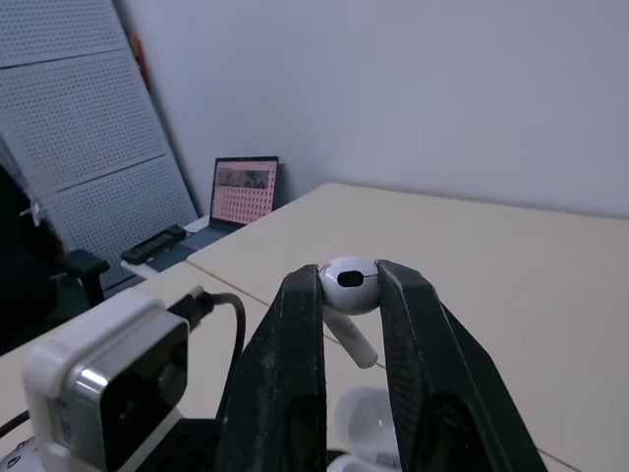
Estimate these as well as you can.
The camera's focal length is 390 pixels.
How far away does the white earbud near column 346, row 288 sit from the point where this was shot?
~9.5 cm

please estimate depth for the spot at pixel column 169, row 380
~14.0 cm

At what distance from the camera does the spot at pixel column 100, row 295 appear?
~101.6 cm

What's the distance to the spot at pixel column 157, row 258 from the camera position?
~106.3 cm

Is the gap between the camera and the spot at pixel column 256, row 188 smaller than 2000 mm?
Yes

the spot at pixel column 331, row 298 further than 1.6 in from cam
Yes

